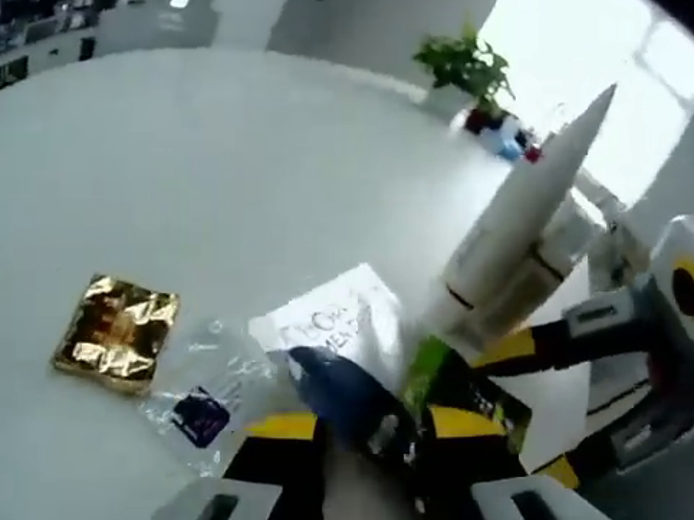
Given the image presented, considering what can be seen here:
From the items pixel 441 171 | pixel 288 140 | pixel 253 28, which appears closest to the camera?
pixel 288 140

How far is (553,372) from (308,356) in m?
0.214

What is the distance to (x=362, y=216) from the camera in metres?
0.267

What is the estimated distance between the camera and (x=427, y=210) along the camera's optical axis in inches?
12.77

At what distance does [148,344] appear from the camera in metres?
0.123

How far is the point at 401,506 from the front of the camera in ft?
0.344

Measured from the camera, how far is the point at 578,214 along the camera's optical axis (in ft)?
0.425

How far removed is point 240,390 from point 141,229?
0.129 metres

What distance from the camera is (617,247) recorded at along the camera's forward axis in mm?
1464

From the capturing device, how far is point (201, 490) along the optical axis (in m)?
0.050

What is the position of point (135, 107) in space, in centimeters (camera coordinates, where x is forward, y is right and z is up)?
(29.5, -28.3, 20.8)

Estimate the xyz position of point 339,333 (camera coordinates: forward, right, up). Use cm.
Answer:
(16.8, -0.4, -4.2)

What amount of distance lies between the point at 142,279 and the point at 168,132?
0.208m

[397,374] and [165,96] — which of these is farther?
[165,96]

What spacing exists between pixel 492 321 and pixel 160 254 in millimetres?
215

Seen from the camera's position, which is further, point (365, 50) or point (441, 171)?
point (365, 50)

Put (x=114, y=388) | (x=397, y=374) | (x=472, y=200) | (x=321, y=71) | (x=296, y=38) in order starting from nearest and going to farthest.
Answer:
(x=114, y=388), (x=397, y=374), (x=472, y=200), (x=321, y=71), (x=296, y=38)

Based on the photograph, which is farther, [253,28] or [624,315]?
[253,28]

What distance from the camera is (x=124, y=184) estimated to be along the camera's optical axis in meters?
0.193

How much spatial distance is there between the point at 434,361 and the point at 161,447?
0.150 metres

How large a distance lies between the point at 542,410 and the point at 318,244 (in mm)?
209

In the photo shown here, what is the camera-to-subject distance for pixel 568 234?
13.5 cm

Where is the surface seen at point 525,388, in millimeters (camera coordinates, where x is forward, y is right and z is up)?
(182, 131, -93)
